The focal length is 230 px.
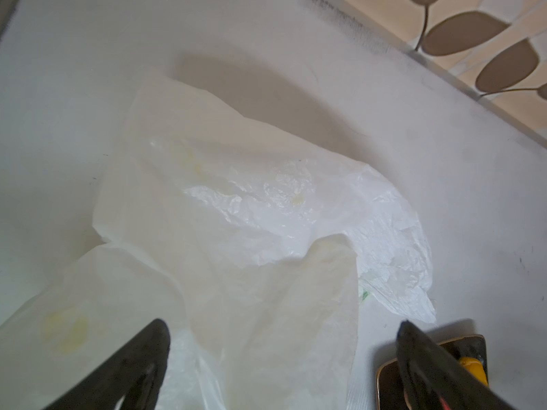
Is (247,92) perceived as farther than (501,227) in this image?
No

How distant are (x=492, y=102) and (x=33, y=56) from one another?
0.658m

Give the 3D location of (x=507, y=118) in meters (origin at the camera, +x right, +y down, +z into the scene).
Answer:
(0.435, -0.151, 0.406)

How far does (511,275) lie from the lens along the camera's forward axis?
390mm

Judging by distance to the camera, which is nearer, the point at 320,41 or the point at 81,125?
the point at 81,125

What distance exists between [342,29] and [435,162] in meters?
0.236

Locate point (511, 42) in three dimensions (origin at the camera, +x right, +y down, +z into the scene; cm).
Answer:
(33.9, -21.7, 31.0)

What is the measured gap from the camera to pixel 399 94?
0.344 m

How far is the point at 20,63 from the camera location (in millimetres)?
235

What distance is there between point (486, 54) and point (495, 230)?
0.887 feet

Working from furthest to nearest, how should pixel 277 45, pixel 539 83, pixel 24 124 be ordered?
pixel 539 83 → pixel 277 45 → pixel 24 124

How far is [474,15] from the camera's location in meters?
0.297

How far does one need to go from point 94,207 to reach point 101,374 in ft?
0.731

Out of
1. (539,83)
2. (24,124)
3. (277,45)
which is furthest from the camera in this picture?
(539,83)

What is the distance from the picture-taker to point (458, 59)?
359mm

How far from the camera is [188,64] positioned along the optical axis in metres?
0.272

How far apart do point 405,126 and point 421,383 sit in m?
0.353

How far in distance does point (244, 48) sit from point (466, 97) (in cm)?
37.9

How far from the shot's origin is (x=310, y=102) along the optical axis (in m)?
0.307

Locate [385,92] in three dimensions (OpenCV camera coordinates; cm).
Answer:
(17.0, -15.8, 33.8)

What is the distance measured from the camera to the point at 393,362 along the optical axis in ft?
1.063

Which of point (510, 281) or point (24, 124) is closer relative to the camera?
point (24, 124)

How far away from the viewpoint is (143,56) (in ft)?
0.857
